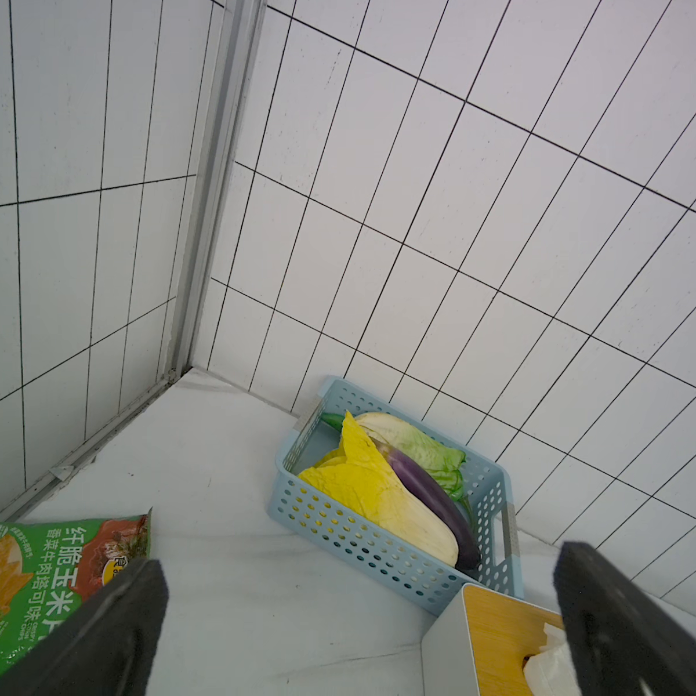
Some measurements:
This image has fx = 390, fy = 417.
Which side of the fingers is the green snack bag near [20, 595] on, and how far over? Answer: About 0.238 meters to the left.
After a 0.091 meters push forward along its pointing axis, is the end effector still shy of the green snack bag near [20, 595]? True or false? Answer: True
